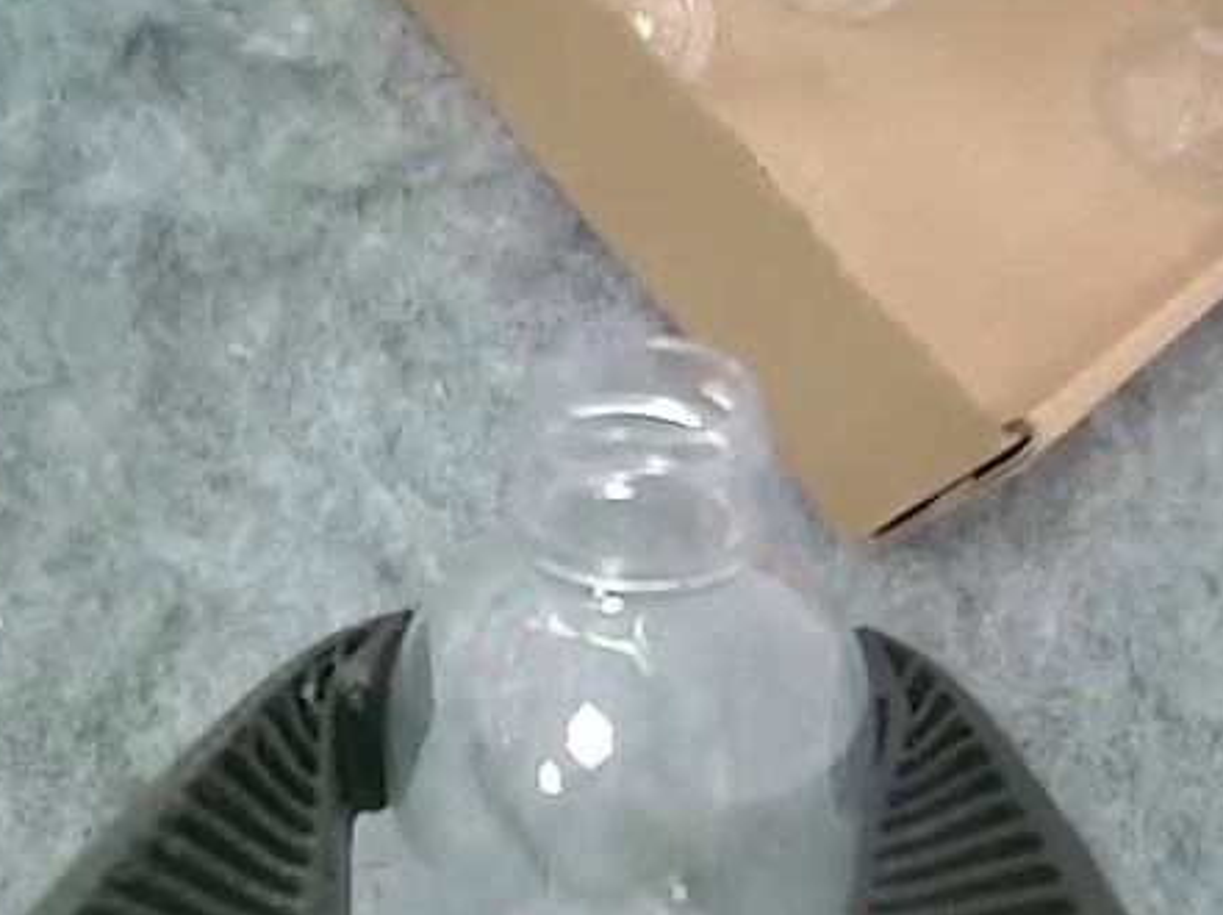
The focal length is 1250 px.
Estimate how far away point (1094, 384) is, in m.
0.169
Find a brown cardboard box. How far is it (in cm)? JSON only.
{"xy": [891, 206], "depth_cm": 24.2}
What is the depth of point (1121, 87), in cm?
26.5
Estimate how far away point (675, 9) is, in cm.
24.3
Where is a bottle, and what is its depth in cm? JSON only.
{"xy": [630, 697], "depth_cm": 12.0}
